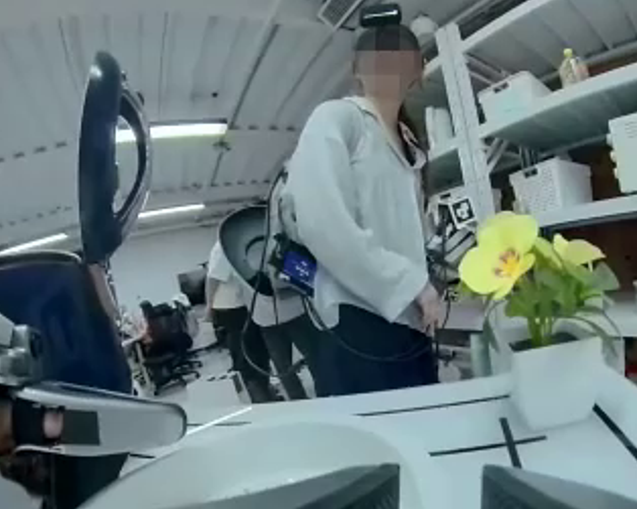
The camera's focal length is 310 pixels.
> Taking point (587, 226) as the reference, how far behind it is point (256, 159) in depth in mm? Tell me briefly.
About 3630mm further away.
> Tell me if point (319, 177) is beyond 400mm from the camera. Yes or no?
Yes
> how far point (240, 155) from point (400, 71)
[mm] Tell me briefly.
Somewhere around 4174mm.
> Distance between point (256, 159) and point (498, 49) please
[mm] Answer in a sentence.
I get 4052mm.
> delta depth point (256, 74) vs point (400, 71) in mm? Tell me briefly.
Approximately 2152mm.
